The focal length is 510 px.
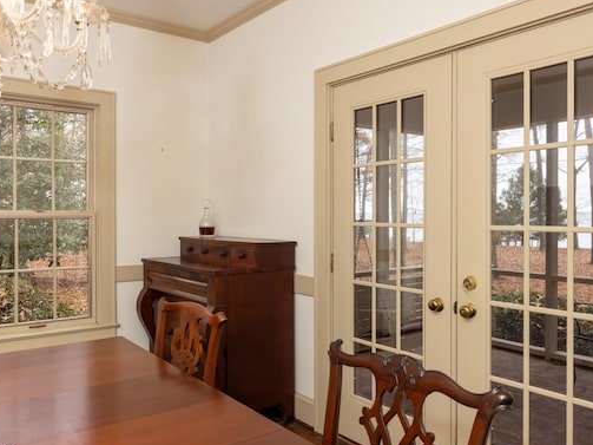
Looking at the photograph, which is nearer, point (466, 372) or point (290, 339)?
point (466, 372)

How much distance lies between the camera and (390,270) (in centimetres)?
271

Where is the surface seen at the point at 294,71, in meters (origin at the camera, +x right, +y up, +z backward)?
(-0.02, 0.97, -3.27)

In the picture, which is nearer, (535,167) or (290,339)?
(535,167)

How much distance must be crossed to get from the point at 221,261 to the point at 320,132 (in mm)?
1032

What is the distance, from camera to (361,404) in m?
2.84

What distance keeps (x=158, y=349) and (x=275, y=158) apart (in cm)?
170

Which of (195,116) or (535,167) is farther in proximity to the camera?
(195,116)

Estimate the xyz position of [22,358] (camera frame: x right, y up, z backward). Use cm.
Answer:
(-105, -52, -194)

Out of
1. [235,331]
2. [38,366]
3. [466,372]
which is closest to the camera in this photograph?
[38,366]

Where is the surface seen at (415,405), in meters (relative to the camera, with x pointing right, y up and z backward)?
(0.29, -0.45, -1.27)

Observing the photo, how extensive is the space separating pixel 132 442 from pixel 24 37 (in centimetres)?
126

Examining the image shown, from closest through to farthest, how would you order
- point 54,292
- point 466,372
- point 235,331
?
point 466,372 < point 235,331 < point 54,292

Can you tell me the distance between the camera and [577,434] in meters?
1.97

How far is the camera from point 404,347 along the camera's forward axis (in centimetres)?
263

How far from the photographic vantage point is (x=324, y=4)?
302 centimetres

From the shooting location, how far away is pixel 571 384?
1992 millimetres

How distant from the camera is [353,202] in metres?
2.90

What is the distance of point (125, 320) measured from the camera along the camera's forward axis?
3.70 m

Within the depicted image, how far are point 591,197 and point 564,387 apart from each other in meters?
0.74

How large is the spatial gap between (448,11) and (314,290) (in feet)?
5.49

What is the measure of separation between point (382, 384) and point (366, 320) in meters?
1.50

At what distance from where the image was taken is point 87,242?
3636mm
